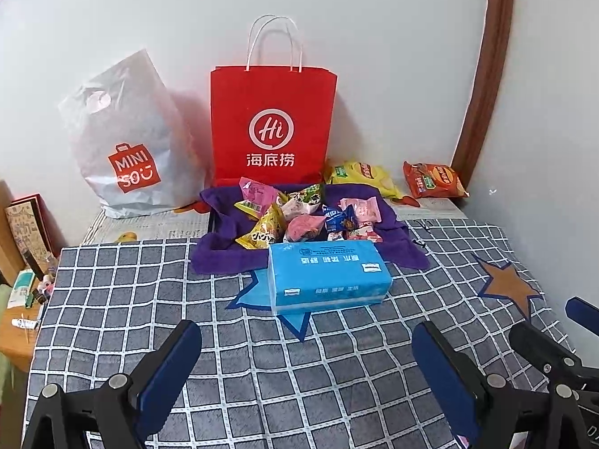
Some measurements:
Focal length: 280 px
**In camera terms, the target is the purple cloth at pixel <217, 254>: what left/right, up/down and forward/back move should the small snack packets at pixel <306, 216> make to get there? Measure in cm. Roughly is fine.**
13 centimetres to the left; 6 centimetres down; 6 centimetres back.

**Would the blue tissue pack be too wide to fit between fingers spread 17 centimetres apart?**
No.

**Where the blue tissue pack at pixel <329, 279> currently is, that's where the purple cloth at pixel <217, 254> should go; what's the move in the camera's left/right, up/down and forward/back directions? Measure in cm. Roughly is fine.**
16 centimetres to the right; 3 centimetres down; 4 centimetres back.

